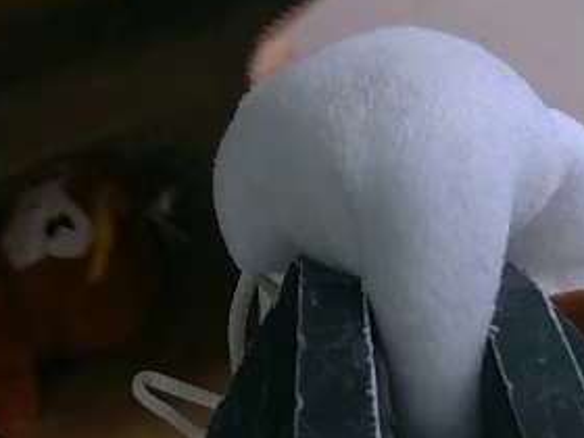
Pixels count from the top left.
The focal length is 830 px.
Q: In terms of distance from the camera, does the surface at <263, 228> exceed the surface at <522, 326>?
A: Yep
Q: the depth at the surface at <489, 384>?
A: 6.8 centimeters
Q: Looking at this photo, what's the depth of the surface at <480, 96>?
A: 8.4 centimeters
